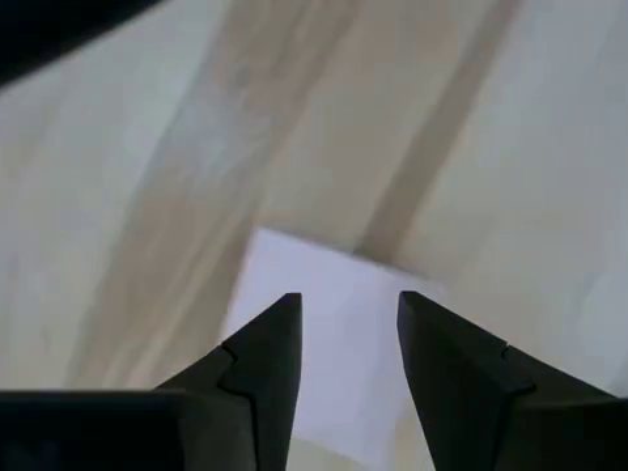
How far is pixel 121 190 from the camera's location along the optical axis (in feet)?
0.572

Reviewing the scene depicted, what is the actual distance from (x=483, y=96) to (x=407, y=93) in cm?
2.9

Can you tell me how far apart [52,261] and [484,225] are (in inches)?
7.06

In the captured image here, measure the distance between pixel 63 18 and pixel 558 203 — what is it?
211mm

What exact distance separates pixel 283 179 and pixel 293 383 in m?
0.099

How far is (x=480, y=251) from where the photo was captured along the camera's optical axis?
0.555ft

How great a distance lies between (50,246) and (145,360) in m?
0.063

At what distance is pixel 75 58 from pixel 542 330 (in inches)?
8.64

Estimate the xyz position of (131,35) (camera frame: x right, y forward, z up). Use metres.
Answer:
(-0.073, 0.170, 0.080)

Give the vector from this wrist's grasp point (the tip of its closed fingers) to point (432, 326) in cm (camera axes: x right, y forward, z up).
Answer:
(1.3, -2.7, 0.2)

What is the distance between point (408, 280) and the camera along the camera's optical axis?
167mm

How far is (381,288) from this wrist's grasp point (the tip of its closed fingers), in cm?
5.5

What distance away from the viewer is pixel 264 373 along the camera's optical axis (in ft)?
0.212

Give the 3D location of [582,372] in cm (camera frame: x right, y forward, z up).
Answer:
(11.0, 17.0, -5.6)

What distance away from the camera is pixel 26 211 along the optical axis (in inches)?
6.96

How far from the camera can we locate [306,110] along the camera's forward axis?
6.63 inches

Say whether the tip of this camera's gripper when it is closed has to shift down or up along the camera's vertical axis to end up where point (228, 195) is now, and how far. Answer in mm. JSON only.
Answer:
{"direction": "up", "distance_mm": 36}

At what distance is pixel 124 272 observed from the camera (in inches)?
6.95

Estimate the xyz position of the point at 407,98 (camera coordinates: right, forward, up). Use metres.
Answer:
(0.037, 0.166, 0.054)

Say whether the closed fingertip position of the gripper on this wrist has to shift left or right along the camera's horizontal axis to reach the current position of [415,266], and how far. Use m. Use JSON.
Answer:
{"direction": "right", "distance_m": 0.031}

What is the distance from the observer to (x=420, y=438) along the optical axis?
17.6 cm

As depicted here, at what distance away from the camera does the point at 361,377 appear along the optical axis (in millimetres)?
163
